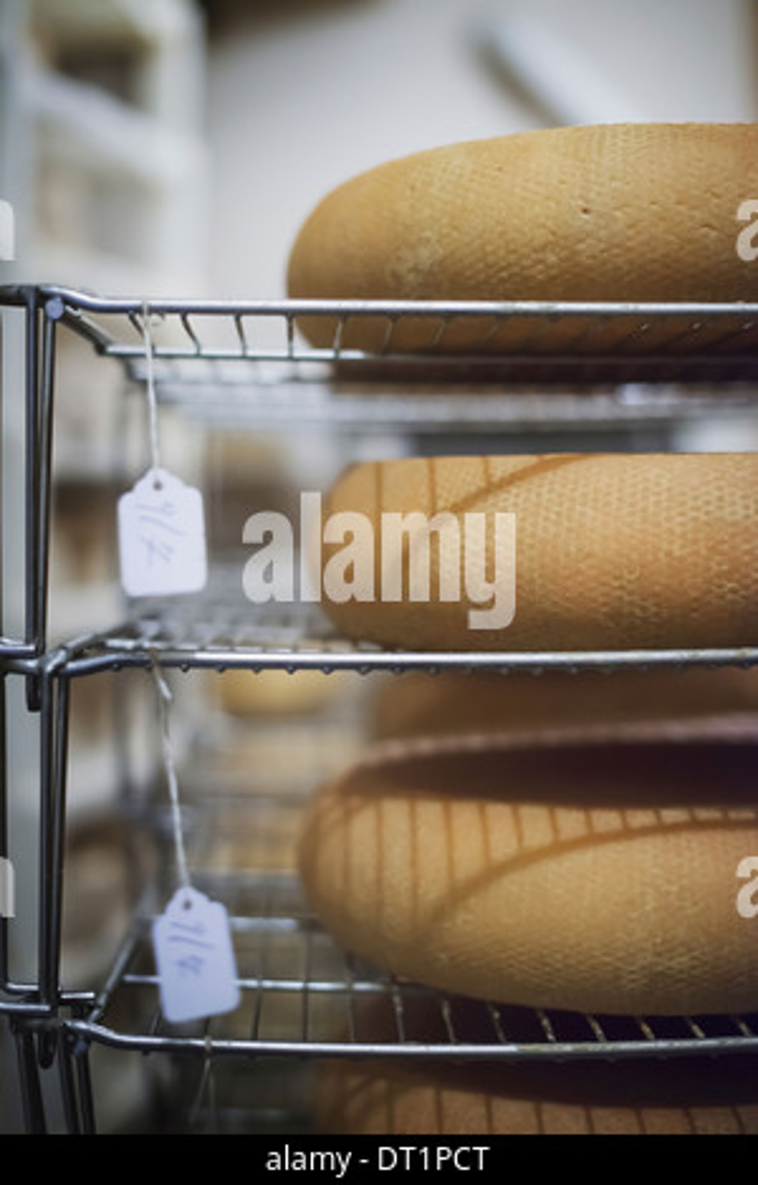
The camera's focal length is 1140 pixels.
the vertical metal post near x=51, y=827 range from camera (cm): 41.9
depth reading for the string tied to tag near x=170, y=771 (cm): 41.8
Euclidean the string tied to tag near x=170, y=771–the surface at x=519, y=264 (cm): 22.3
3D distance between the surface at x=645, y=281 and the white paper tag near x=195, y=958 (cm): 29.1
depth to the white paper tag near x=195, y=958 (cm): 41.0
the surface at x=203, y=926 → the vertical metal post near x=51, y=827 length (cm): 6.7
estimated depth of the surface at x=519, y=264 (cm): 40.9
